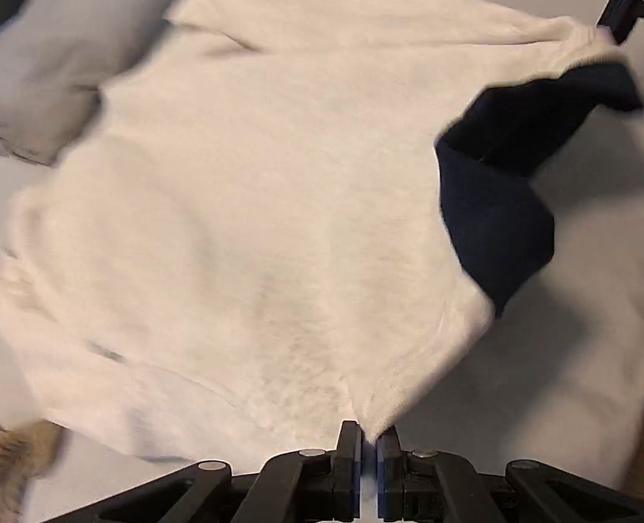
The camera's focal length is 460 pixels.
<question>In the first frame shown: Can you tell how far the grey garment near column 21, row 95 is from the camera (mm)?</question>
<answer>Around 649 mm.</answer>
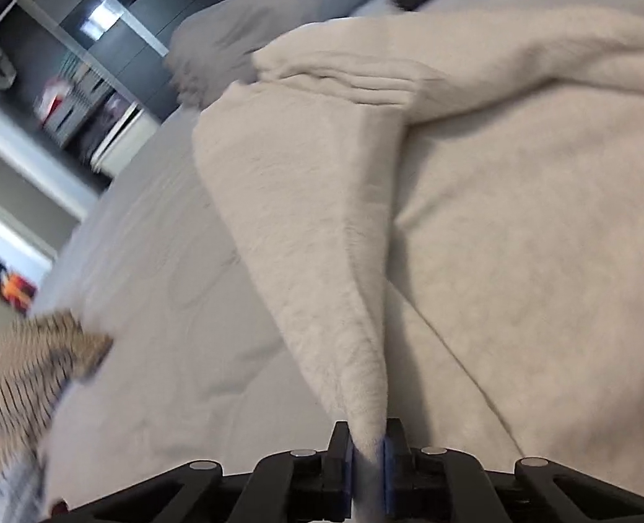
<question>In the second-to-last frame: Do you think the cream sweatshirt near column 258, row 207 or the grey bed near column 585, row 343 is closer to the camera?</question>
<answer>The grey bed is nearer the lens.</answer>
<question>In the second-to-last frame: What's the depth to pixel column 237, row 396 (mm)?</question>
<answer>About 275 mm.</answer>
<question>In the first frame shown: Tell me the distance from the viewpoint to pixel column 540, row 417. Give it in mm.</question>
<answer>Maybe 211 mm.</answer>
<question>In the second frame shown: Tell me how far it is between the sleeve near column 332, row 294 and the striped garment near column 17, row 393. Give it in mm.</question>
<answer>Best guess: 505 mm.</answer>
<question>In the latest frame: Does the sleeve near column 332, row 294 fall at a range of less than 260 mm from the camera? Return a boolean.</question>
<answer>True</answer>
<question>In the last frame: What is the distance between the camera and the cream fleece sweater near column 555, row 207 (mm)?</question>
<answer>172 mm or so.</answer>
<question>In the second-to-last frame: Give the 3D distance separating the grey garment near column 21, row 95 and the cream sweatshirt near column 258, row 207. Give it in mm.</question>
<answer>628 mm or so.</answer>
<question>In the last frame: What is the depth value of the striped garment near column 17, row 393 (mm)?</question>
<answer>Looks like 469 mm.</answer>
